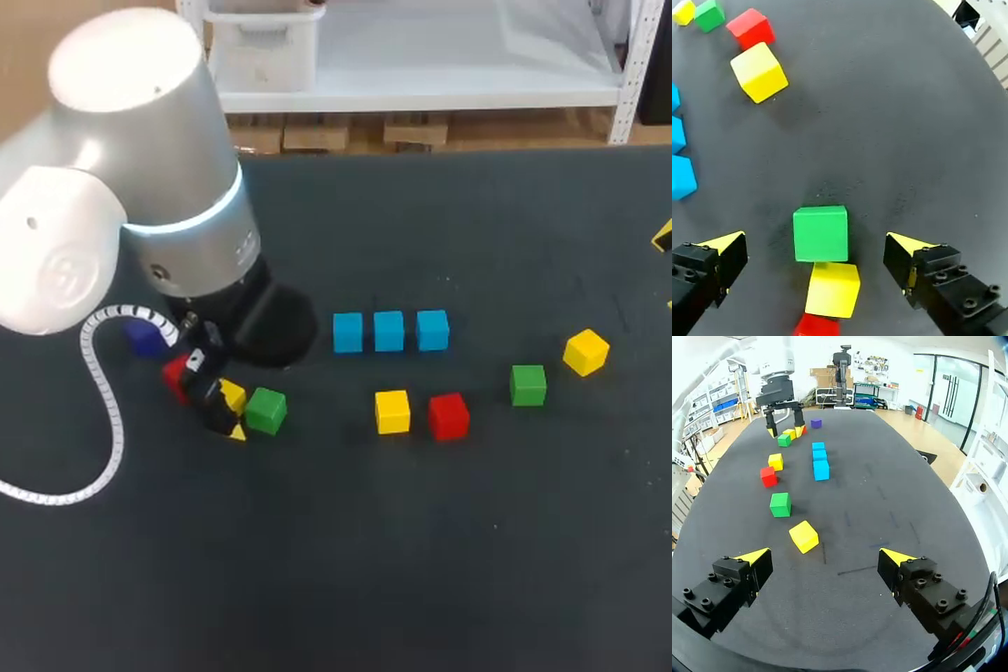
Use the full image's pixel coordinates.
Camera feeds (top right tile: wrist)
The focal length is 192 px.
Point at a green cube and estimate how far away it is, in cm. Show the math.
Location: (820, 232)
Opposite edges: (793, 234), (848, 234)
Span in the image = 848 - 793 = 55 px
Real span ≈ 3.1 cm
Depth = focal length · real span / span in the image = 192 · 3.1 / 55 = 10.8 cm
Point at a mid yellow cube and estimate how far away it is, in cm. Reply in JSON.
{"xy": [757, 71], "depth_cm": 11.6}
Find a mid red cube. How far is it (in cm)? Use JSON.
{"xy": [750, 26], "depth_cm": 12.2}
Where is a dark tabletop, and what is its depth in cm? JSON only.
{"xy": [925, 124], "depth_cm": 13.0}
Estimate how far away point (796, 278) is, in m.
0.129
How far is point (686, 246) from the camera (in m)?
0.070
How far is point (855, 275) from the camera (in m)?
0.105
